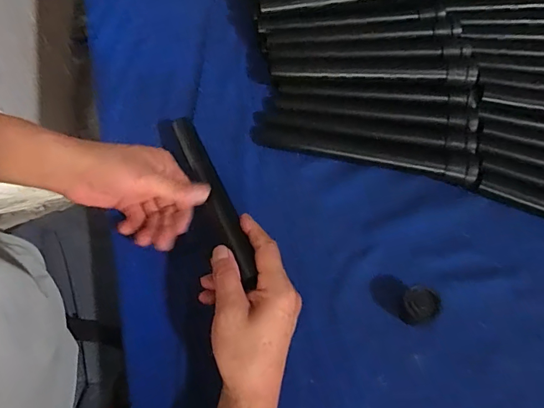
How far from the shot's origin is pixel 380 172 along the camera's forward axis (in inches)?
19.06

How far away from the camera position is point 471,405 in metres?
0.378

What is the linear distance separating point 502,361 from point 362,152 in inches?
10.10

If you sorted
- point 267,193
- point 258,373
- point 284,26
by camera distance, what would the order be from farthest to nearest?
point 284,26, point 267,193, point 258,373

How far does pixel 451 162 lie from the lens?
473 millimetres

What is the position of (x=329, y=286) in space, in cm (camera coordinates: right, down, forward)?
(6.1, 8.7, 43.5)

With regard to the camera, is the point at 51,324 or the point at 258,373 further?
the point at 51,324

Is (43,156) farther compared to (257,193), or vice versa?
(257,193)

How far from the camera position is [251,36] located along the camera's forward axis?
0.579 metres

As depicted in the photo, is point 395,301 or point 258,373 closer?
point 258,373

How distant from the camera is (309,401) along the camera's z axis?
0.384 metres

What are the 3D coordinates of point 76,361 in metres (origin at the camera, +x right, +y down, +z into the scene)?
(-0.211, 0.170, 0.442)

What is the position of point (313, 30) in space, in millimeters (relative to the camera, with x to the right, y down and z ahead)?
(54, -225, 536)

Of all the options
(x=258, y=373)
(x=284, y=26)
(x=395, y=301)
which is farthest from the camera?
(x=284, y=26)

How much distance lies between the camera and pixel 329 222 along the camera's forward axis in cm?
46.9

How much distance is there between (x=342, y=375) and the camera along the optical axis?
15.55 inches

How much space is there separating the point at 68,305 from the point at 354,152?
389 mm

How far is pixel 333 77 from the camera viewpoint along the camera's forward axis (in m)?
0.510

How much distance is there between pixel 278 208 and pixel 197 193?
0.116 metres

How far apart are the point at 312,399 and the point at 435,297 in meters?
0.149

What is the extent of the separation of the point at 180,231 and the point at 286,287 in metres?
0.134

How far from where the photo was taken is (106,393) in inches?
18.13

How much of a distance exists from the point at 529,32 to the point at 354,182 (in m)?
0.316
